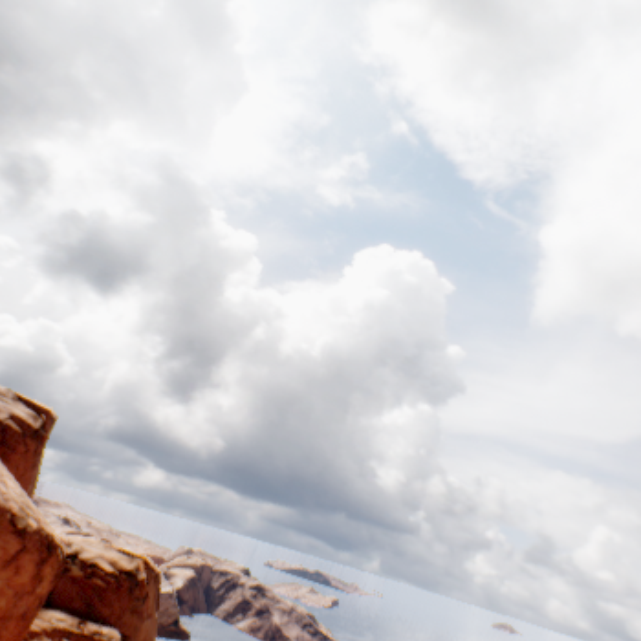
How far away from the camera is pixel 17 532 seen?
31.9m

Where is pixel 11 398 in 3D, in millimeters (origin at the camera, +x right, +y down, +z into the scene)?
(-20569, 4600, 40892)

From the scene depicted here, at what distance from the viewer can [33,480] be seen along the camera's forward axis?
43860 millimetres

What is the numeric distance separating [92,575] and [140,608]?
5848 mm

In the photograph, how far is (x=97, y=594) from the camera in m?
49.8

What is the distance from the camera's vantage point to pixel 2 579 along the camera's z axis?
102ft

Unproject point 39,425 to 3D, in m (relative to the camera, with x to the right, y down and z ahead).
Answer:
(-18.79, 6.43, 41.28)

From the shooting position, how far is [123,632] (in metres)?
50.7

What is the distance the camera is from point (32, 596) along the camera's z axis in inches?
1288

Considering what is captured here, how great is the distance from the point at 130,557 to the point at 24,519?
2506cm

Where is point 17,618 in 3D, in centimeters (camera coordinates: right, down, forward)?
(-1491, 1409, 3198)

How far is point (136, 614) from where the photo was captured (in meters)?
52.6

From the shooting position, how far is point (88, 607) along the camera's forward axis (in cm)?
4914

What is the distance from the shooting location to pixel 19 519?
32.1 m
